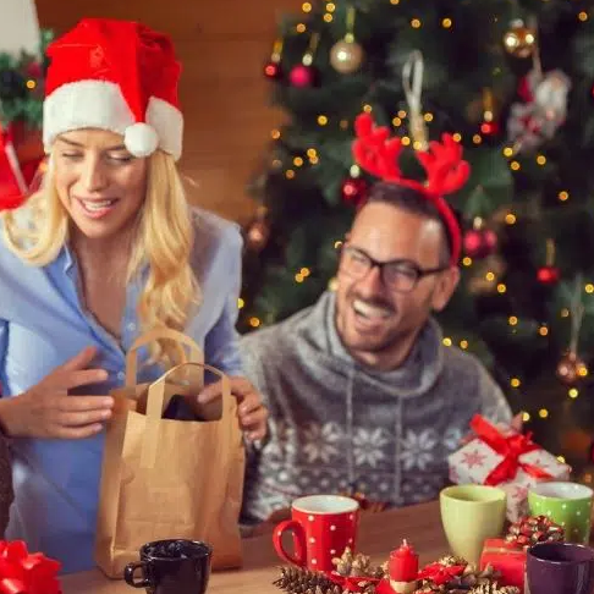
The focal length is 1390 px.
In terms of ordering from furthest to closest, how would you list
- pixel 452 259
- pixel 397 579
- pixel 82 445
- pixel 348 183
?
pixel 348 183 > pixel 452 259 > pixel 82 445 > pixel 397 579

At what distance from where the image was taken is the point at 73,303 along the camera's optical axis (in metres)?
2.32

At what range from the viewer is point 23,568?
1.43 m

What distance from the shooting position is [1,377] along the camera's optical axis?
237 cm

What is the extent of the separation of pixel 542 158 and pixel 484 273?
34 centimetres

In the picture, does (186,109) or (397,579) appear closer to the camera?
(397,579)

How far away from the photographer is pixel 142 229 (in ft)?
7.59

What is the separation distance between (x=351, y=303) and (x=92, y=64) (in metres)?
0.75

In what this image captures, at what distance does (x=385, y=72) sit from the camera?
368 cm

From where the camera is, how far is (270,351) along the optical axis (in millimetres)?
2865

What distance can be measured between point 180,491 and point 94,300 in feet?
1.77

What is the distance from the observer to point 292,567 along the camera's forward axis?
172 cm

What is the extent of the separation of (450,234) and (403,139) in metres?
0.85

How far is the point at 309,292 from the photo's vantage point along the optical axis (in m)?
3.70

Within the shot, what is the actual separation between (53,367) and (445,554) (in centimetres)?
73

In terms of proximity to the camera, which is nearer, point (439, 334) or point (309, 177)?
point (439, 334)

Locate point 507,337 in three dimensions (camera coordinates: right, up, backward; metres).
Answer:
(0.57, -0.11, -3.77)

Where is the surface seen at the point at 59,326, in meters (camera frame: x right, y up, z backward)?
(-0.39, -0.05, -2.31)

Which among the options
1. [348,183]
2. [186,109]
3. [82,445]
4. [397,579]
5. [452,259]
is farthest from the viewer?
[186,109]

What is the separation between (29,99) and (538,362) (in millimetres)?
1564

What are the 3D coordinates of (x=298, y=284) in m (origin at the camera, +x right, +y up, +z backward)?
(0.00, 0.03, -3.70)

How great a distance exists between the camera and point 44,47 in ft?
11.0
